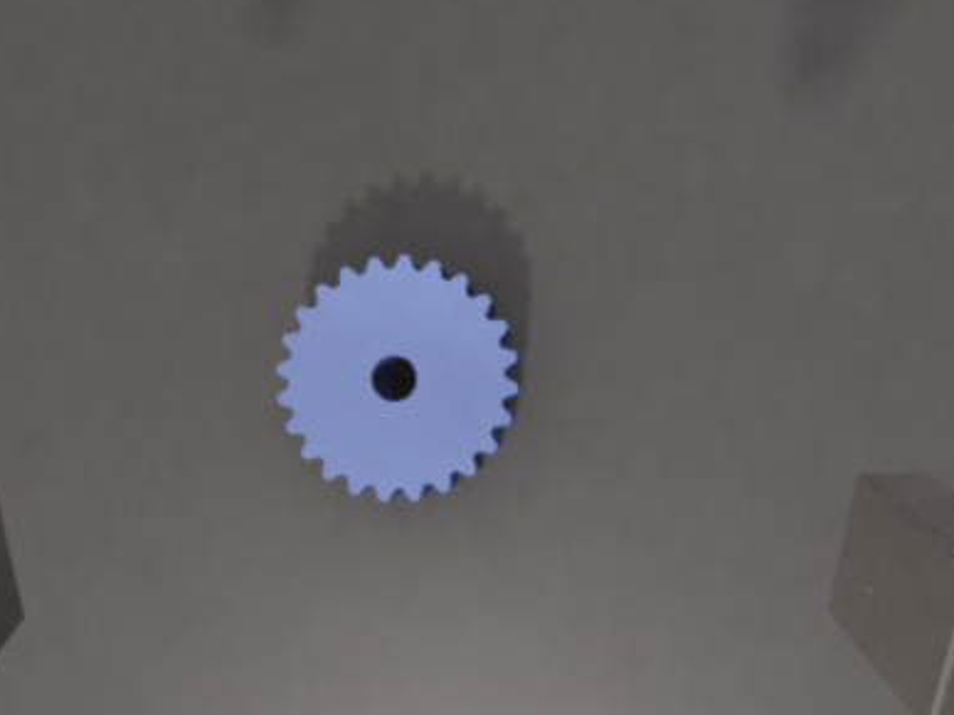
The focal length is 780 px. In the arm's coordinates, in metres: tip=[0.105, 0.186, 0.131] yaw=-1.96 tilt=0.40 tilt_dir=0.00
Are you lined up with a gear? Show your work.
Gear: pixel (358, 373)
Spot straight below the gripper: (484, 478)
Error right in the picture: about -0.023 m
Error up in the picture: about 0.023 m
Picture right, in the arm's axes = (cos(yaw), sin(yaw)) = (cos(-1.96), sin(-1.96)) = (-0.379, -0.925)
Picture up, in the arm's axes = (-sin(yaw), cos(yaw)) = (0.925, -0.379)
Move = error right * picture right + error up * picture up = -0.023 * (-0.379, -0.925) + 0.023 * (0.925, -0.379) = (0.030, 0.013) m
Goal = tip + move = (0.105, 0.186) + (0.030, 0.013) = (0.135, 0.199) m
Length of the move = sqrt(0.030^2 + 0.013^2) = 0.033 m
Lined up (within 0.02 m)? 0.033 >= 0.02, so no
